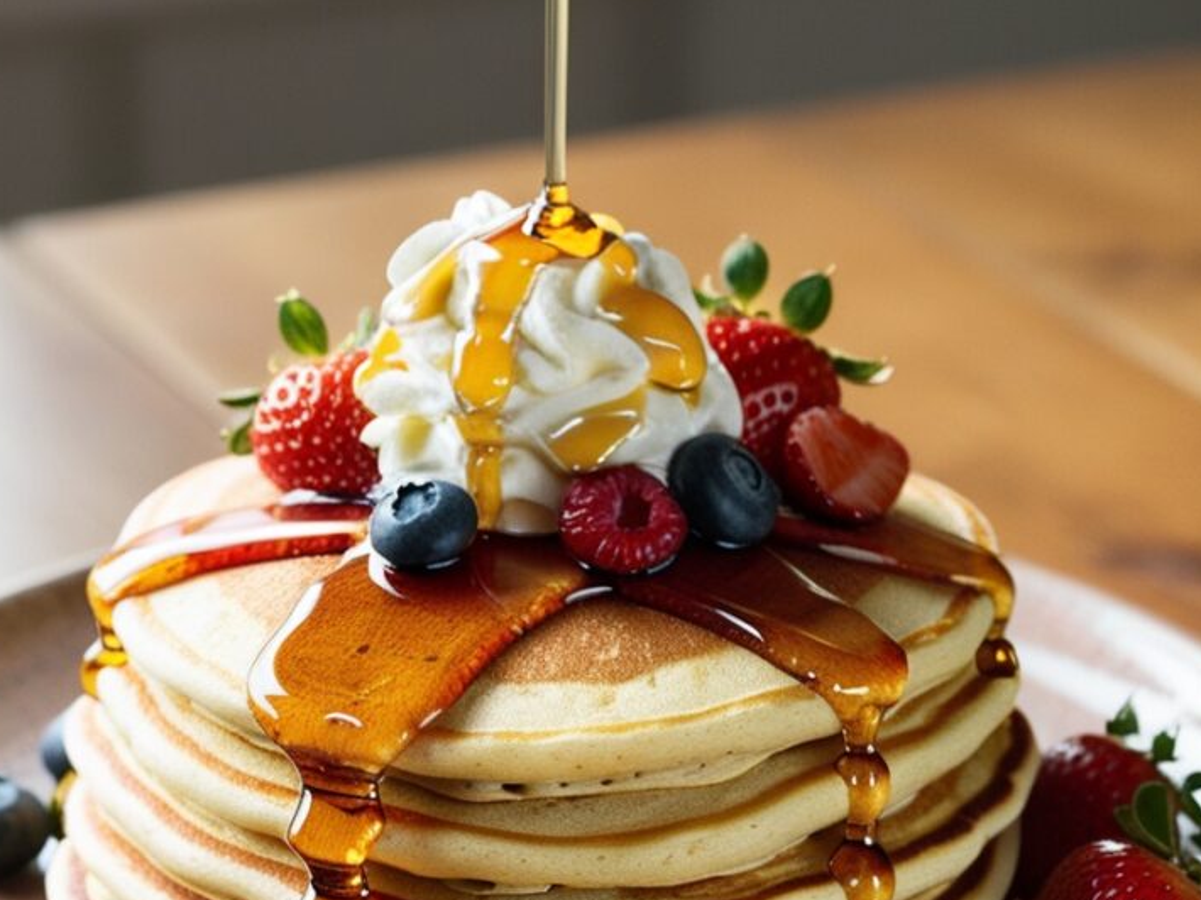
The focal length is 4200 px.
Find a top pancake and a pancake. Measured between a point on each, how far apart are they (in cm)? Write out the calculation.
Top pancake: at (559, 665), depth: about 57.9 cm
Pancake: at (547, 843), depth: about 58.2 cm
Gap in the image plane: about 2.4 cm
Depth gap = 58.2 - 57.9 = 0.3 cm
Total distance = sqrt(gap in the image plane^2 + depth gap^2) = sqrt(2.4^2 + 0.3^2) = 2.4 cm
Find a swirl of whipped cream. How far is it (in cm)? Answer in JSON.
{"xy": [535, 364], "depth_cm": 60.0}
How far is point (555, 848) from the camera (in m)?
0.582
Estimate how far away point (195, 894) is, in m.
0.612
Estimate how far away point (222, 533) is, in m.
0.618
